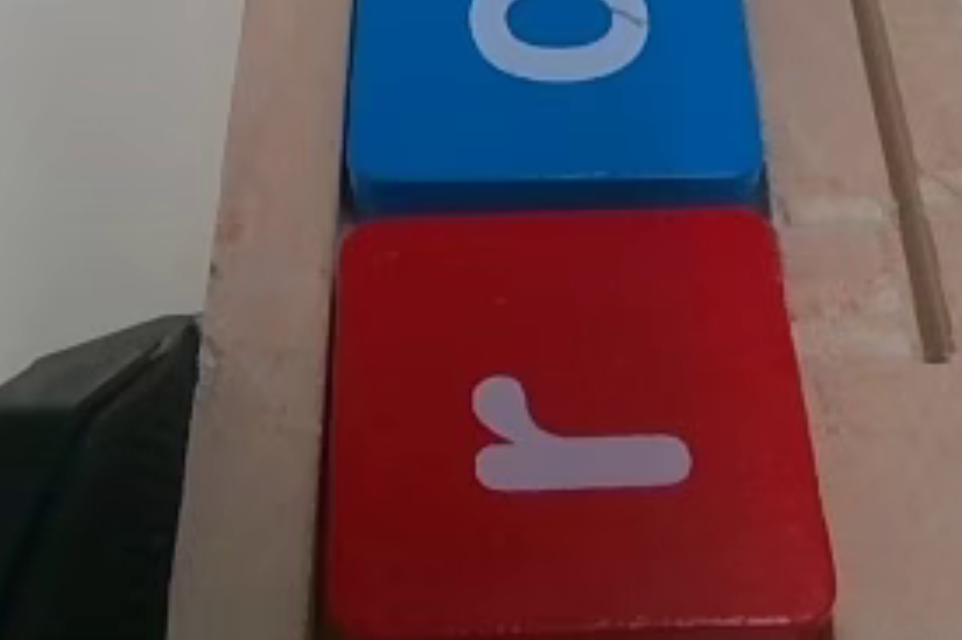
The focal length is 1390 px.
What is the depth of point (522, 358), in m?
0.093
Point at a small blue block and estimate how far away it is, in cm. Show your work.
Position in the image: (554, 50)
Endpoints: (354, 55), (746, 42)
Size in the image = sqrt((746 - 354)^2 + (55 - 42)^2) = 392 px
True size: about 3.1 cm
Depth = focal length * true size / size in the image = 1390 * 3.1 / 392 = 11.0 cm
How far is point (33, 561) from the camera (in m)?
0.068
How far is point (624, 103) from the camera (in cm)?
10.6
